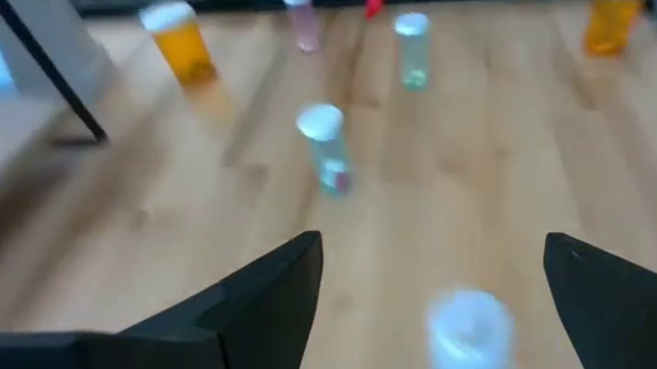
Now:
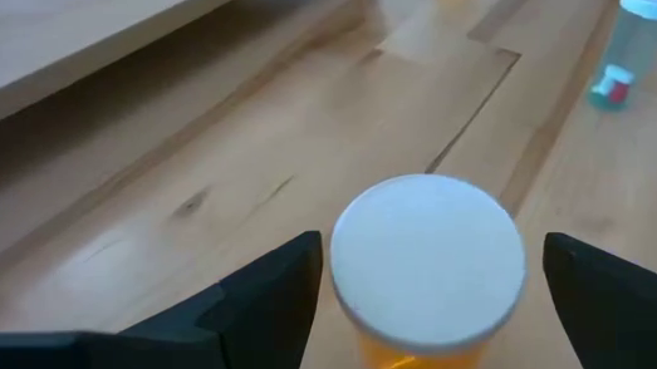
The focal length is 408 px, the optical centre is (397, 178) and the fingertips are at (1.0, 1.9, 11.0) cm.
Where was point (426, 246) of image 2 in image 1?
out of view
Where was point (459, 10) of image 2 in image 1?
[215, 133]
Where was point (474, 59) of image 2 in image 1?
[233, 184]
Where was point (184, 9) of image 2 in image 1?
out of view
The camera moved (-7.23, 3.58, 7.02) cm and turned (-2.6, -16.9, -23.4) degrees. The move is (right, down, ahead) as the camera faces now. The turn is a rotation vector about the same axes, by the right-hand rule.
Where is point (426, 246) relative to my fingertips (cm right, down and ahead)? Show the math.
Match in image 1: out of view, so can't triangulate
Estimated depth: about 9.1 cm
Right of the camera = (x - centre x) * depth / focal length = (426 - 397) * 9.1 / 408 = 0.6 cm
Down from the camera = (y - centre y) * depth / focal length = (246 - 178) * 9.1 / 408 = 1.5 cm
From the fingertips = (right, down, depth) - fingertips = (0.6, 1.5, 9.1) - (1.0, 1.9, 11.0) = (-0.4, -0.4, -1.9) cm
Between the fingers? maybe
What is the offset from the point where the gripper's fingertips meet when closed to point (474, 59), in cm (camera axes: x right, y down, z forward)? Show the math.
Match in image 1: (233, 184)
Lens distortion: small
Without the rotation = (233, 184) rotated by (2.6, 16.9, 23.4) degrees = (372, 128)
Shift in x = 372 - 474 = -102 px
Pixels from centre = 372 - 397 = -25 px
Depth = (focal length * move right - pixels from centre * move ahead) / shift = (408 * (-7.23) - (-25) * 7.02) / (-102) = (-2949.84 - (-175.5)) / (-102) = -2774.34 / (-102) = 27.2 cm
Right of the camera = (x - centre x) * depth / focal length = (474 - 397) * 27.2 / 408 = 5.1 cm
Down from the camera = (y - centre y) * depth / focal length = (59 - 178) * 27.2 / 408 = -7.9 cm
From the fingertips = (right, down, depth) - fingertips = (5.1, -7.9, 27.2) - (1.0, 1.9, 11.0) = (4.1, -9.8, 16.2) cm
Between the fingers? no
